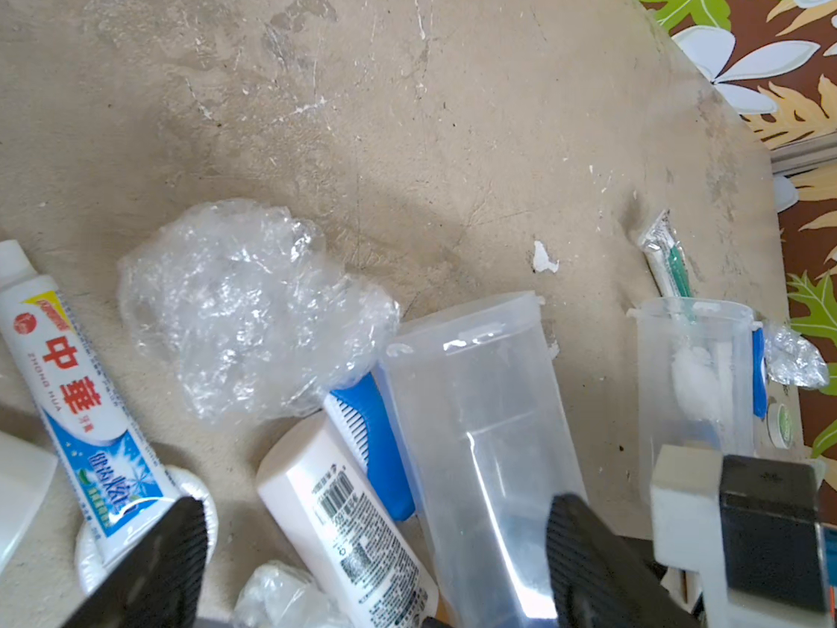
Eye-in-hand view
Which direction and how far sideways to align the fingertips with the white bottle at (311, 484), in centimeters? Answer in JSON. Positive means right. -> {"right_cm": -2.9}
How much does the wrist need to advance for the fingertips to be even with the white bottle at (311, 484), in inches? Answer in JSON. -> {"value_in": 2.9}
